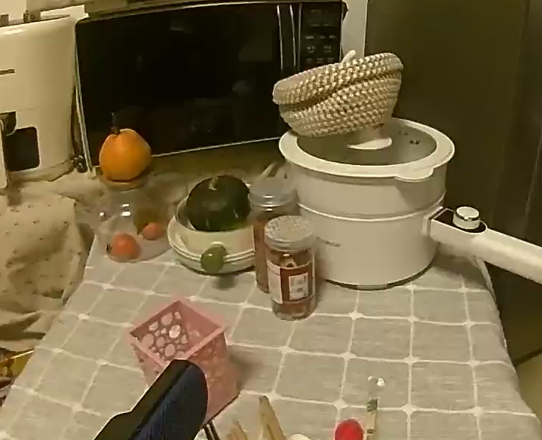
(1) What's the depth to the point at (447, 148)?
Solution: 56.9 cm
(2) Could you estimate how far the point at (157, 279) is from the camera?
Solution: 66.1 cm
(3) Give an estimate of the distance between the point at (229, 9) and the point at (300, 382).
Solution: 54.6 cm
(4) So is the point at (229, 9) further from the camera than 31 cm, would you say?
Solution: yes
